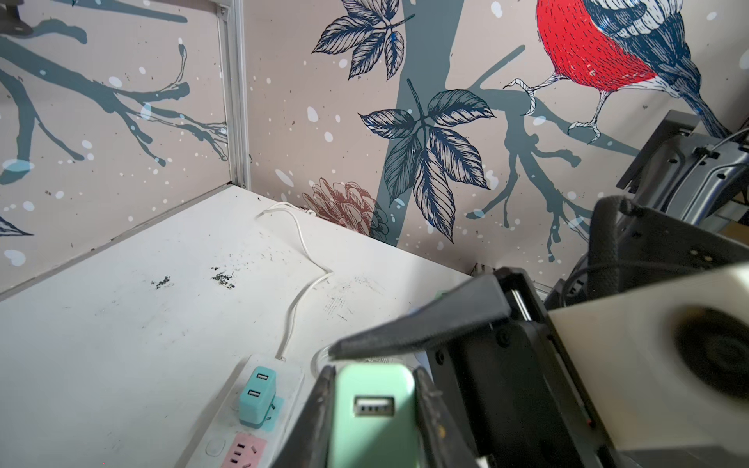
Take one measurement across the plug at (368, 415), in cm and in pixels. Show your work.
True size ≈ 2.5 cm
Edge pixels: (332, 415), (416, 415)
Size in the image = 416 - 332 = 84 px
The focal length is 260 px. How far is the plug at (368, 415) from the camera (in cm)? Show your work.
Depth = focal length × true size / size in the image = 260 × 2.5 / 84 = 7.7 cm
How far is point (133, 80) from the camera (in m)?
0.486
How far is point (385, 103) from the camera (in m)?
0.572
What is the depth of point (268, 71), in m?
0.634
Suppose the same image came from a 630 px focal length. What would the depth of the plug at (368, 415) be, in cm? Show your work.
Depth = focal length × true size / size in the image = 630 × 2.5 / 84 = 18.8 cm
